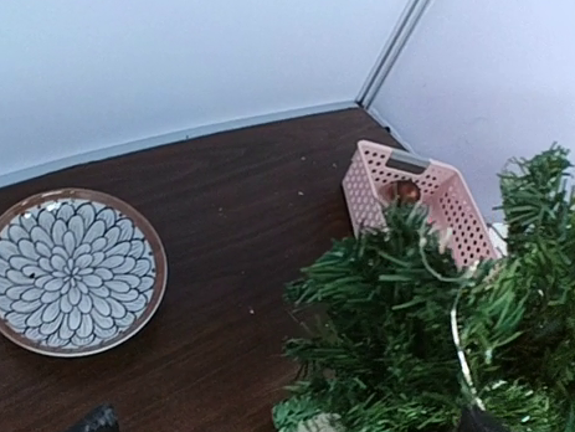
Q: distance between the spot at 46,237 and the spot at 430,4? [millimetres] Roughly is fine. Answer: 804 millimetres
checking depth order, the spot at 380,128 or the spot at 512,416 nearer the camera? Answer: the spot at 512,416
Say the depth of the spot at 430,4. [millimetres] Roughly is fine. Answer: 755 millimetres
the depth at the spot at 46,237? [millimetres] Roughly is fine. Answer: 421 millimetres
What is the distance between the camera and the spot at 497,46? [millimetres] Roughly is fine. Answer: 686 millimetres
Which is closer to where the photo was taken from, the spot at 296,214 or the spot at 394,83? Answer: the spot at 296,214
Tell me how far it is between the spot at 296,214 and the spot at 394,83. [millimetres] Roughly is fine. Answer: 461 millimetres
